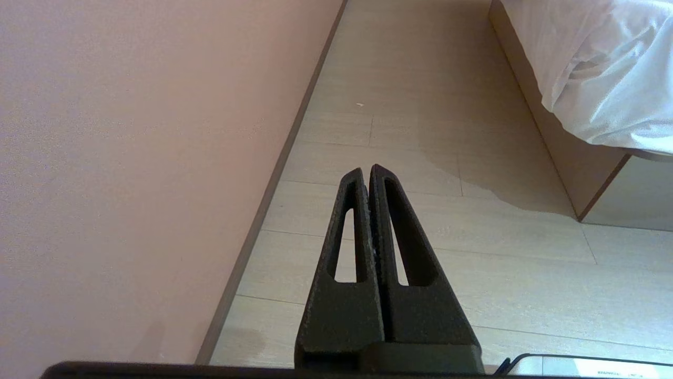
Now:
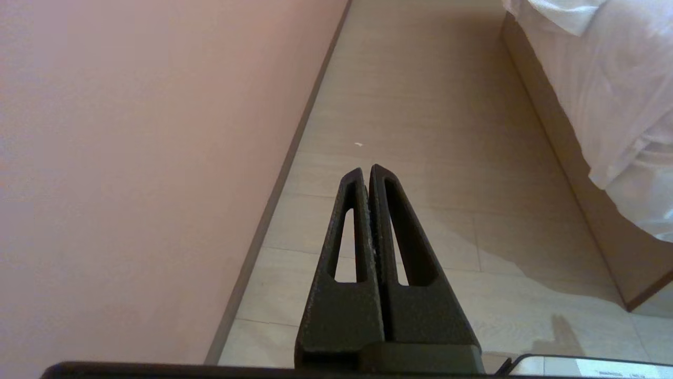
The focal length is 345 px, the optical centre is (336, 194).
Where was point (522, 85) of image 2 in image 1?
[505, 58]
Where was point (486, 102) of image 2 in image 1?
[473, 71]
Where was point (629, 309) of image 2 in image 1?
[579, 220]
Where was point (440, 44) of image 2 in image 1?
[434, 25]
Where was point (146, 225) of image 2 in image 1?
[208, 118]
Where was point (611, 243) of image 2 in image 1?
[569, 172]
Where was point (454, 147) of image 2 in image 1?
[443, 106]
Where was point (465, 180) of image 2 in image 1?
[452, 131]
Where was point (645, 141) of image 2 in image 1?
[574, 63]
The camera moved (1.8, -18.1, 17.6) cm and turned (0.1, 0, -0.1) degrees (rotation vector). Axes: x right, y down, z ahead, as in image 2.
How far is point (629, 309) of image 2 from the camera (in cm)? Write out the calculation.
Same point in image 1: (579, 220)
Lens distortion: small
Without the rotation = (579, 220) rotated by (-0.1, 0, 0.1) degrees = (579, 221)
Disparity in y = 221 - 309 = -88 px
Pixels from centre = 221 - 194 = 27 px
Depth = (focal length * move down - pixels from centre * move ahead) / disparity = (345 * (-18.1) - 27 * 17.6) / (-88) = (-6244.5 - 475.2) / (-88) = -6719.7 / (-88) = 76.4 cm
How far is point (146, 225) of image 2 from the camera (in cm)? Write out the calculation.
Same point in image 1: (208, 118)
Lens distortion: small
Without the rotation = (208, 118) rotated by (-0.1, 0, 0.1) degrees = (208, 118)
Disparity in y = 118 - 225 = -107 px
Pixels from centre = 118 - 194 = -76 px
Depth = (focal length * move down - pixels from centre * move ahead) / disparity = (345 * (-18.1) - (-76) * 17.6) / (-107) = (-6244.5 - (-1337.6)) / (-107) = -4906.9 / (-107) = 45.9 cm
